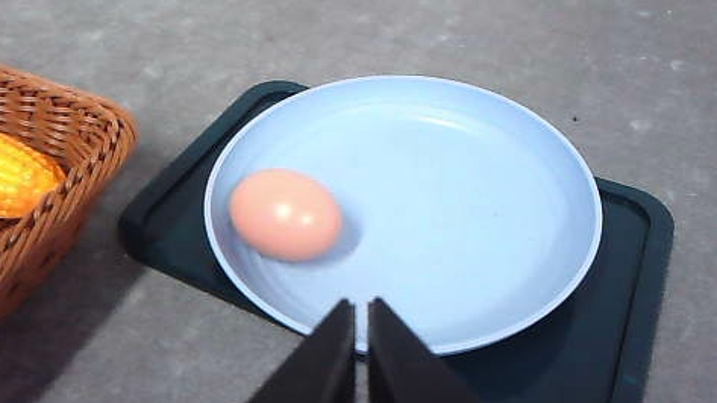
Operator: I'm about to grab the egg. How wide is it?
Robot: 5.3 cm or so.
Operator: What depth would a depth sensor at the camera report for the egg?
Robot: The egg sits about 31.8 cm away.
